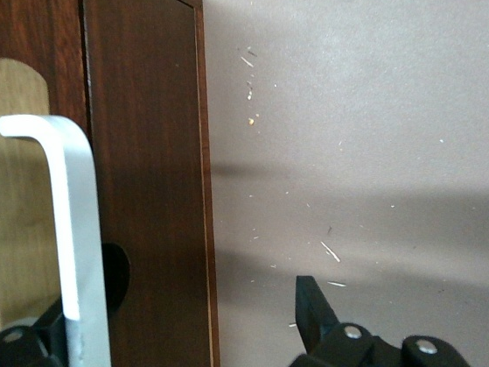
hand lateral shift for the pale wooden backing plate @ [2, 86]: left 6 centimetres
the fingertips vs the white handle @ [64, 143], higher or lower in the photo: lower
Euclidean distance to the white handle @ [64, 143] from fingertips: 10 centimetres
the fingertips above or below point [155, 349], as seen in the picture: above
